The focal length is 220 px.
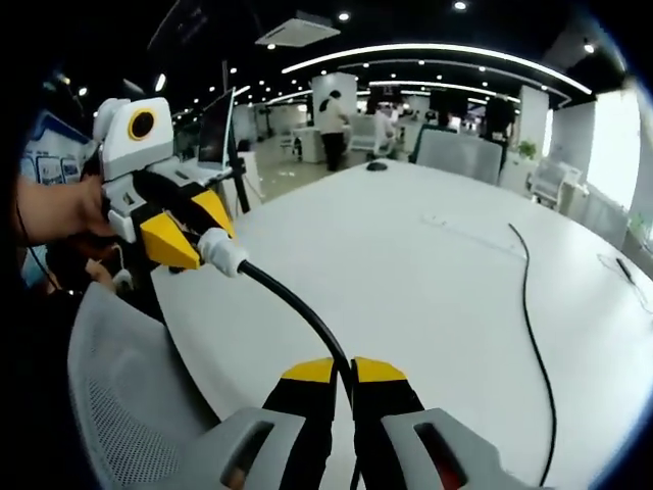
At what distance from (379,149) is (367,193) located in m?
2.39

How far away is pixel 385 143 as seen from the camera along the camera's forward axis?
9.029ft

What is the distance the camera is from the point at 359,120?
8.491ft

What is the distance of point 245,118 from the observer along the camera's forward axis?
175.93 inches

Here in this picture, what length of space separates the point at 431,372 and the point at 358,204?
493 mm

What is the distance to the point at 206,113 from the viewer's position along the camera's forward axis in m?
0.55

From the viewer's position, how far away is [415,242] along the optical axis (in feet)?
1.46

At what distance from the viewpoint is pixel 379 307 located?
12.36 inches

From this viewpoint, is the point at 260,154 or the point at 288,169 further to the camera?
the point at 260,154

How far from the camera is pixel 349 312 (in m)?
0.31

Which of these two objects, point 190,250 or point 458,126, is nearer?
point 190,250

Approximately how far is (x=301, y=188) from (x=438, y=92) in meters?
3.07

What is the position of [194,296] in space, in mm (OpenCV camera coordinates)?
(-271, 82, 342)

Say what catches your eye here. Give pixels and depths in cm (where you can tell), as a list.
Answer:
- cable (297,301)
- gland (218,248): 10.9 cm

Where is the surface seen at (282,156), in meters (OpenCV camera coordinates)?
(-1.225, -2.189, 4.424)

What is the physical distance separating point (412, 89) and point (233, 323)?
6.21 meters

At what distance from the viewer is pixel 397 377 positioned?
0.08 m

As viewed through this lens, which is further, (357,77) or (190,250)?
(357,77)
